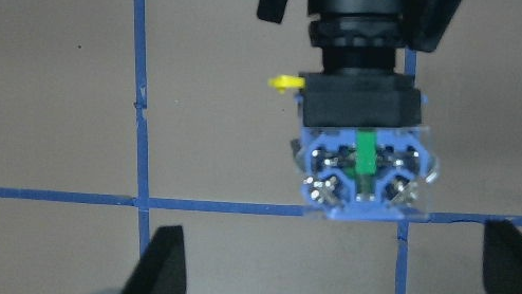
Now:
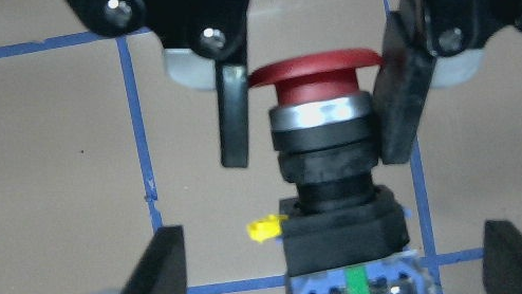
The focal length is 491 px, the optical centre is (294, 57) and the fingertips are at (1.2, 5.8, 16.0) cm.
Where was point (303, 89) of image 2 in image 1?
out of view
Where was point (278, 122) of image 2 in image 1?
out of view
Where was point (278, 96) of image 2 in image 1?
out of view
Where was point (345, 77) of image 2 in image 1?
out of view
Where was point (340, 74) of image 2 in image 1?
out of view
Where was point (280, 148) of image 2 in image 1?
[315, 11]
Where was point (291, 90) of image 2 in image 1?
out of view
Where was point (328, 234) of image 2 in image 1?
[348, 95]
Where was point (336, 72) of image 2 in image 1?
out of view
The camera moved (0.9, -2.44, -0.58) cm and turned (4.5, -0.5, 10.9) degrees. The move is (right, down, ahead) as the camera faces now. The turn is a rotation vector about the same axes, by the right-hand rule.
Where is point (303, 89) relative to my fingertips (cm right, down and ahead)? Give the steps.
Same point in image 1: out of view, so can't triangulate
Estimated depth ≈ 14.0 cm
Right of the camera = (x - centre x) × depth / focal length = (303 - 294) × 14.0 / 491 = 0.3 cm
Down from the camera = (y - centre y) × depth / focal length = (89 - 57) × 14.0 / 491 = 0.9 cm
From the fingertips = (right, down, depth) - fingertips = (0.3, 0.9, 14.0) - (1.2, 5.8, 16.0) = (-0.9, -4.9, -2.0) cm
Between the fingers? no
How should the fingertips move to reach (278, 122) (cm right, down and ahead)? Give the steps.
Same point in image 1: out of view, so can't triangulate
Estimated depth ≈ 14.2 cm
Right of the camera = (x - centre x) × depth / focal length = (278 - 294) × 14.2 / 491 = -0.5 cm
Down from the camera = (y - centre y) × depth / focal length = (122 - 57) × 14.2 / 491 = 1.9 cm
From the fingertips = (right, down, depth) - fingertips = (-0.5, 1.9, 14.2) - (1.2, 5.8, 16.0) = (-1.7, -3.9, -1.8) cm
Between the fingers? no
